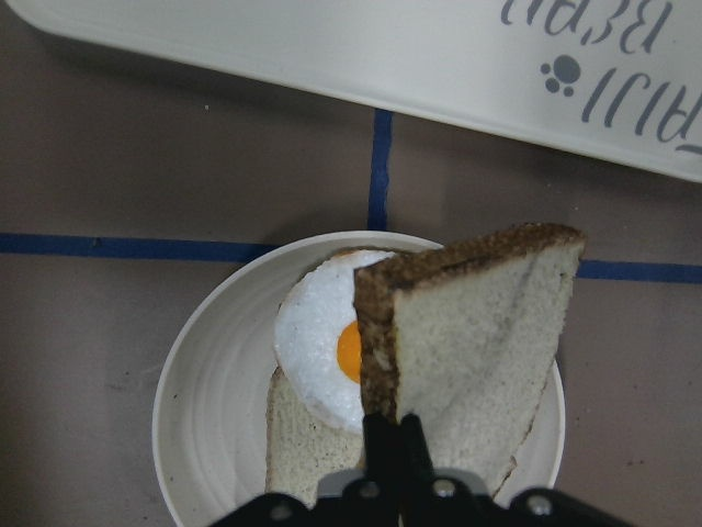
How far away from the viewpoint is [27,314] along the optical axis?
0.833 ft

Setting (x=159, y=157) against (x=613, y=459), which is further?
(x=613, y=459)

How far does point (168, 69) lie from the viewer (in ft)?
0.799

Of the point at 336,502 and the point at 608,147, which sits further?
the point at 608,147

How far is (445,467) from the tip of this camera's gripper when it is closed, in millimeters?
29

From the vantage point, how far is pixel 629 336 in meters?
0.274

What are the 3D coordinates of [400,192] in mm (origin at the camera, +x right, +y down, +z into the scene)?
(24, -36, 257)

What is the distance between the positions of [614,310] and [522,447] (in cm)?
8.7

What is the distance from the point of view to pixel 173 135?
24.7 cm

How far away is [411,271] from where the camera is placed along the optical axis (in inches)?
5.86

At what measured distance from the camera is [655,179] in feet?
0.865

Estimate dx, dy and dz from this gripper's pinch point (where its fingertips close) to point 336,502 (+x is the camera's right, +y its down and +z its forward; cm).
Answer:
(-1.5, -0.6, -4.9)

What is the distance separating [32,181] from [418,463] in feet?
0.746

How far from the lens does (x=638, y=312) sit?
272 mm

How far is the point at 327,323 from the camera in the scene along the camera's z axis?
0.769ft

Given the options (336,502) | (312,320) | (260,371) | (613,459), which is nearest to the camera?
(336,502)

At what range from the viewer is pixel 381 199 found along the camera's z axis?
10.12 inches

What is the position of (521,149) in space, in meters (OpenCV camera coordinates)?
(0.085, -0.057, 0.258)

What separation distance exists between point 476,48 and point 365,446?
0.649ft

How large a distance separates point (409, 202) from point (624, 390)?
0.157 metres

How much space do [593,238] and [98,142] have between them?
0.253m

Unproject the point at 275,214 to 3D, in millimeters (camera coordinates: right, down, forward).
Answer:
(-39, -24, 255)

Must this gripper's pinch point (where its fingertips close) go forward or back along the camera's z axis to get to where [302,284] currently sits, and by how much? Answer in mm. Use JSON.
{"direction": "forward", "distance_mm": 75}

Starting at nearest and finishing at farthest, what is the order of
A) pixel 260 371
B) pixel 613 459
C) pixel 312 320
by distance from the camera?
pixel 312 320, pixel 260 371, pixel 613 459

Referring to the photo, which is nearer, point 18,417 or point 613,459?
point 18,417

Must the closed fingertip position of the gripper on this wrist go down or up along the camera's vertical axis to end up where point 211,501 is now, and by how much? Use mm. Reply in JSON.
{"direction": "down", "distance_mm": 61}
